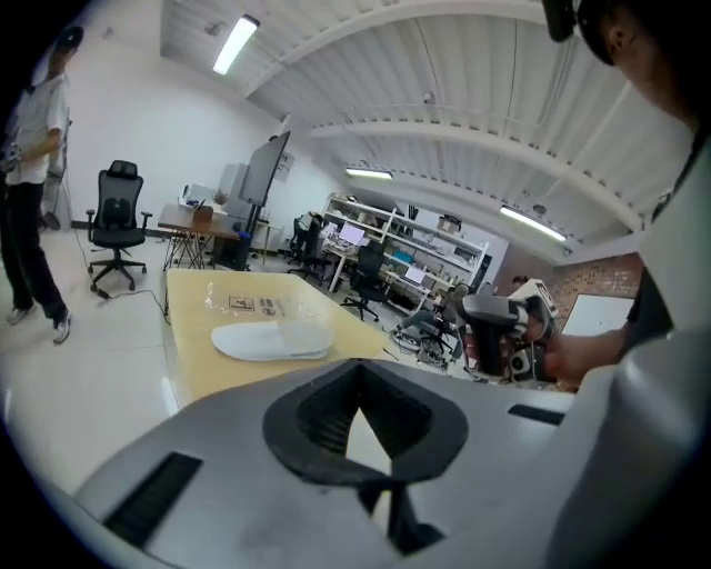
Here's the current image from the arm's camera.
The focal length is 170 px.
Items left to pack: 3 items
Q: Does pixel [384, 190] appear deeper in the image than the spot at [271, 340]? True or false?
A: true
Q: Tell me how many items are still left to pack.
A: There are 3 items left to pack.
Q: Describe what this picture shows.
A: A wide-angle view from a gripper shows a flat white object and clear plastic packaging on a light wooden table, in an office-like workshop with chairs, desks, shelves and people.
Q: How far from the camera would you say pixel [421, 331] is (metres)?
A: Pixel [421, 331] lies at roughly 3.00m from the camera.
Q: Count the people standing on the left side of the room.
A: There is one person standing on the left side.
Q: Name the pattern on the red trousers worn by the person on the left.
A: The trousers are black, not red.
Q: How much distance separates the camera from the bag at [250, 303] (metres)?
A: The range from the camera to the bag at [250, 303] is 0.47m.
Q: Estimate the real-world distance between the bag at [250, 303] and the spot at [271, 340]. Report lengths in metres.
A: The direct distance between the bag at [250, 303] and the spot at [271, 340] works out to 0.18m.
